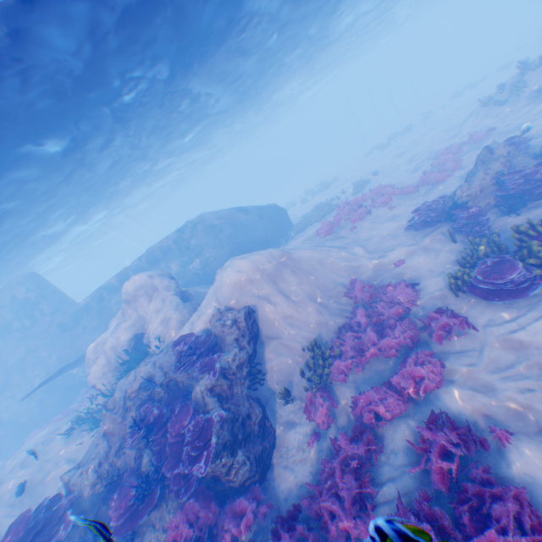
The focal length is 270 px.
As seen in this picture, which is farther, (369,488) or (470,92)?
(470,92)

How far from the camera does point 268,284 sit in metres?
10.9

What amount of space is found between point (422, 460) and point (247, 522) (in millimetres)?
4216

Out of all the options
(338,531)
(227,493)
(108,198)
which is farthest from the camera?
(108,198)

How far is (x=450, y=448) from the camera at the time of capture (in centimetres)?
517

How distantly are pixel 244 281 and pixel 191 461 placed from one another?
20.2ft

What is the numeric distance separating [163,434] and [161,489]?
1.40m

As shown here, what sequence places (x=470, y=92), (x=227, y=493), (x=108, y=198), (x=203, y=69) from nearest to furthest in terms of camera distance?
(x=227, y=493)
(x=203, y=69)
(x=108, y=198)
(x=470, y=92)

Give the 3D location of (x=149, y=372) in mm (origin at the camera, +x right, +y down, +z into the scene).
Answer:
(-4558, 3796, 10164)

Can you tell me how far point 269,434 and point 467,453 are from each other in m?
5.14

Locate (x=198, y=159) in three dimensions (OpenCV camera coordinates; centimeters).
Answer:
(-1018, -1565, 3809)

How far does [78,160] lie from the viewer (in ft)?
50.1

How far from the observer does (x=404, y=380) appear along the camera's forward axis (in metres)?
6.99

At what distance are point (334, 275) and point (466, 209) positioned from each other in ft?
18.5

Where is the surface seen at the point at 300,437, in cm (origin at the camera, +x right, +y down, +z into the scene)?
(85, 484, 788)

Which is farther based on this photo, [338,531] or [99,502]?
[99,502]

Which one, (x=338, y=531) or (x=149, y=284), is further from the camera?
(x=149, y=284)

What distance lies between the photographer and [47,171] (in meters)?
14.1

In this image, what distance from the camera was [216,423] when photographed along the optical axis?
7.07 m

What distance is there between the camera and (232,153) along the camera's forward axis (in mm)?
56125

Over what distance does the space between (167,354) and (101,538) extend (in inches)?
205

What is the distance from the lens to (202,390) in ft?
26.5

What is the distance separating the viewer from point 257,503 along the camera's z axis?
680 cm
